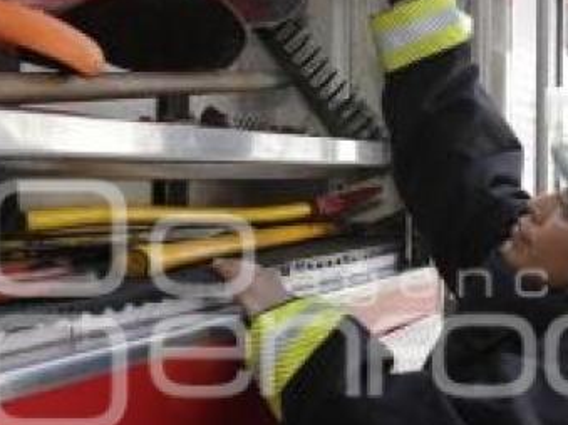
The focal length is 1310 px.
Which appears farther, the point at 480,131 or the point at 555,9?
the point at 555,9

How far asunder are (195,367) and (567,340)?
581 mm

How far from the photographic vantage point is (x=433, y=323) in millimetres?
2712

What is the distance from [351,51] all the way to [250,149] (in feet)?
3.61

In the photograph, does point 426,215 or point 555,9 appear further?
point 555,9

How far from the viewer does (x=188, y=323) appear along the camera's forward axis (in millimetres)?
1711

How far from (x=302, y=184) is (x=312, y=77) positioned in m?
0.25

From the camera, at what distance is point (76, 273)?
1791 mm

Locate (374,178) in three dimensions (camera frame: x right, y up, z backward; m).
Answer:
(0.20, 0.08, -2.90)

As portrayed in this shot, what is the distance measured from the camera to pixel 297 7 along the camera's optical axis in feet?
9.12

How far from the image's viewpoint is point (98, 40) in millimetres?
2185

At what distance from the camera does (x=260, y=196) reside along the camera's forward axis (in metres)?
3.13

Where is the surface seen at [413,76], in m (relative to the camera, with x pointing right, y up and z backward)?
(0.25, 0.26, -2.53)

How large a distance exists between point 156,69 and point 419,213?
0.61 meters

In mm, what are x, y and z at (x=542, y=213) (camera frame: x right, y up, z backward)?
(411, -1, -2078)

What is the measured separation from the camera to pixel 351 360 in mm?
1693

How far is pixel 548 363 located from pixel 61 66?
79 cm

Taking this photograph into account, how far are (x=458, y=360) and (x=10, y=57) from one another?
3.12ft

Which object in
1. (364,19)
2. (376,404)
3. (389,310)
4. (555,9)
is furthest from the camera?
(555,9)

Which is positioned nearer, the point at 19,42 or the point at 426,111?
the point at 19,42

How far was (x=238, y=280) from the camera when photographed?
73.2 inches

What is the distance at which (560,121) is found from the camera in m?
3.94

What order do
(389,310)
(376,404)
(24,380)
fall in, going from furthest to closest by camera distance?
(389,310) → (376,404) → (24,380)
